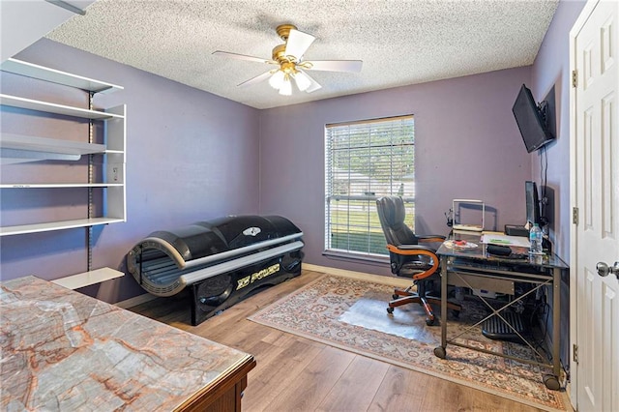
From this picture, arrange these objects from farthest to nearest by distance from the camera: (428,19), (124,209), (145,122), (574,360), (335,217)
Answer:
1. (335,217)
2. (145,122)
3. (124,209)
4. (428,19)
5. (574,360)

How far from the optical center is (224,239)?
310 centimetres

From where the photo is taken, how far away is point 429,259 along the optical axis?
3166 mm

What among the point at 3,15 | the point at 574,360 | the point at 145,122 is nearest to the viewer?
the point at 3,15

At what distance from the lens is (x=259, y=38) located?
2520mm

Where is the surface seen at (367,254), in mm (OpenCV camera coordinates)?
(765, 649, 4047)

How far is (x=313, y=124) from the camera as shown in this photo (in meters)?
4.36

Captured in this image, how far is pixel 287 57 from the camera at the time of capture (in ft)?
7.66

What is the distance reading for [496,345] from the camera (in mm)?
2359

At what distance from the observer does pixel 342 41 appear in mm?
2580

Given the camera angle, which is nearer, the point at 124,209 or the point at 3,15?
the point at 3,15

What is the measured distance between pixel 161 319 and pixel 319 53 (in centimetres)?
289

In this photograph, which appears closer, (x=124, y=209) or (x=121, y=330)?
(x=121, y=330)

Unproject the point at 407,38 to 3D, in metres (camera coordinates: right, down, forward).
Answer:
(0.81, -1.39, 2.52)

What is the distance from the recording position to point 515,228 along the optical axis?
2854mm

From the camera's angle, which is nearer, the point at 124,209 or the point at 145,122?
the point at 124,209

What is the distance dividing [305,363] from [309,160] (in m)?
2.87

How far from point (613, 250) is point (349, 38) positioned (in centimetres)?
222

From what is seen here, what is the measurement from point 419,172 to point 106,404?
3.62 metres

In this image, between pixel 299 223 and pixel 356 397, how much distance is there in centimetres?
290

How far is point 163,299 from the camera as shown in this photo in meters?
3.32

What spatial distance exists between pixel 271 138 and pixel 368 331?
3.20 meters

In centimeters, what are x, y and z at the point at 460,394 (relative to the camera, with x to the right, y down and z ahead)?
(91, 113, 183)
